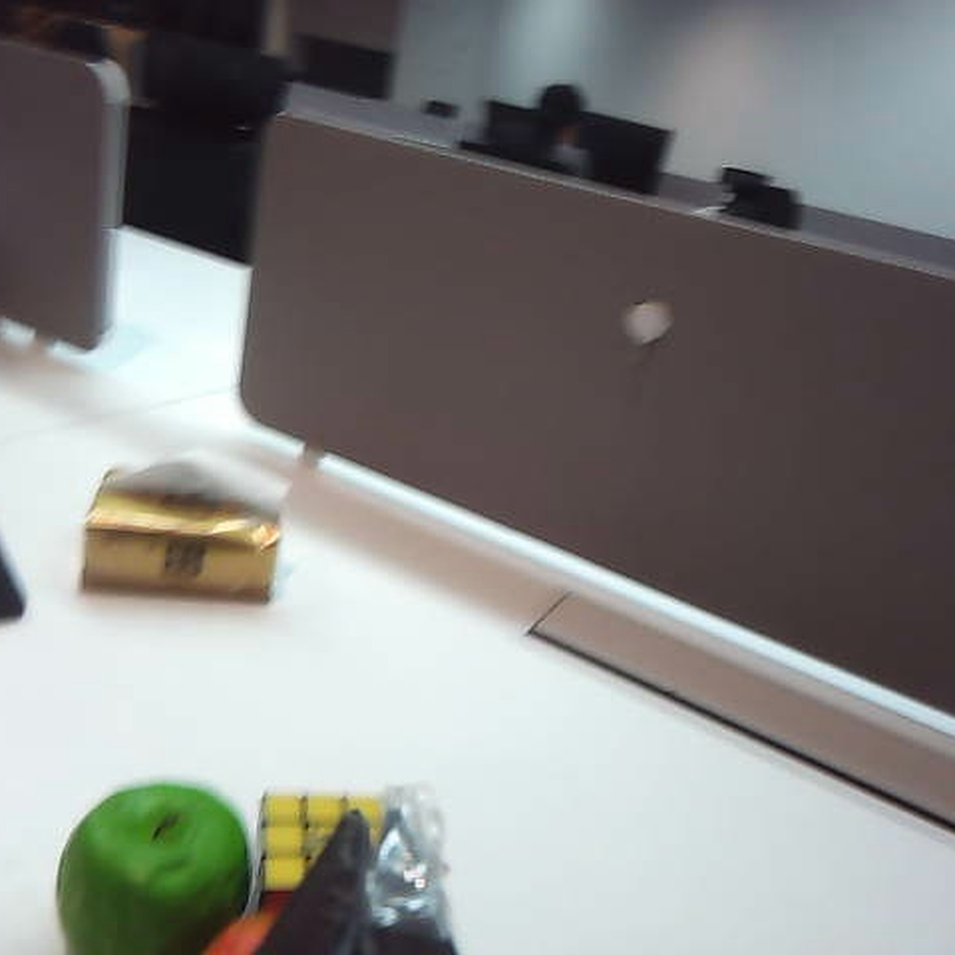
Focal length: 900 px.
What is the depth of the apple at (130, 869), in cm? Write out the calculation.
Actual size ≈ 7.5 cm
Edges: (60, 869), (247, 869)
Size in pixels = 247 − 60 = 187 px
Distance = focal length × actual size ÷ size in pixels = 900 × 7.5 ÷ 187 = 36.1 cm
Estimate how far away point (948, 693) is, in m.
0.713
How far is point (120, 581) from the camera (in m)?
0.653
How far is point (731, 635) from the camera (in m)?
0.806
